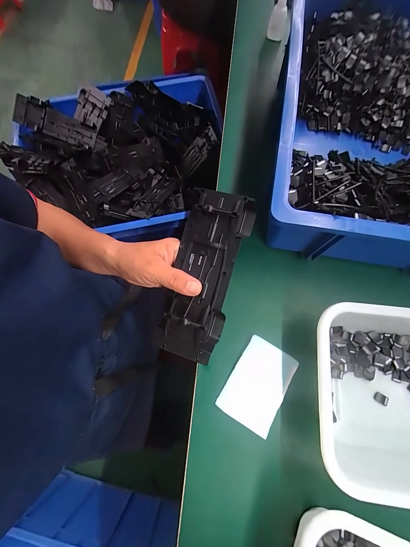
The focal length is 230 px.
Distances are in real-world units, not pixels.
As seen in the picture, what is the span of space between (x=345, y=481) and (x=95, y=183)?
73.5cm

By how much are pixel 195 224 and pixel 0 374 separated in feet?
0.704

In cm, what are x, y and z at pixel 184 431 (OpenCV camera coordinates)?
(-3.8, 29.8, 42.8)

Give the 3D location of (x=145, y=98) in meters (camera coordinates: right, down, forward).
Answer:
(-0.172, -0.507, 0.659)

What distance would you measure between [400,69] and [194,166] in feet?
1.461

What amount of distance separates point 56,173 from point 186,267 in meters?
0.531

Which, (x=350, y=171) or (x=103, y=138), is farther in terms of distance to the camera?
(x=103, y=138)

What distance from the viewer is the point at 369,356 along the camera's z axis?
0.968 ft

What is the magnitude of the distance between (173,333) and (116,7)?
272.6 centimetres

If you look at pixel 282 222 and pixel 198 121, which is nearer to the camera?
pixel 282 222

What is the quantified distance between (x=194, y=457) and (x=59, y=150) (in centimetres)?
75.4

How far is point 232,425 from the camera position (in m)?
0.282

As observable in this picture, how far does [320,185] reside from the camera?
0.878ft

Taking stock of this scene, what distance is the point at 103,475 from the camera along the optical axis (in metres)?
0.869

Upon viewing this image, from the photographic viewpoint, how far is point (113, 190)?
616mm

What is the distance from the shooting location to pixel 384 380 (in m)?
0.292

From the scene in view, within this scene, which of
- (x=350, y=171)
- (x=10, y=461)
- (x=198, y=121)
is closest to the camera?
(x=10, y=461)

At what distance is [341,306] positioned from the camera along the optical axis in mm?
264

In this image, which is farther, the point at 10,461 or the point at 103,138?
the point at 103,138

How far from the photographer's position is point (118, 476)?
34.26 inches

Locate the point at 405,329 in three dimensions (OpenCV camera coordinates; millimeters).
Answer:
(263, 74, 298)

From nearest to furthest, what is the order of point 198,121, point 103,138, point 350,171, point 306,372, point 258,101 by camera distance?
1. point 350,171
2. point 306,372
3. point 258,101
4. point 198,121
5. point 103,138

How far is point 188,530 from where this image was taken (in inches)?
9.92
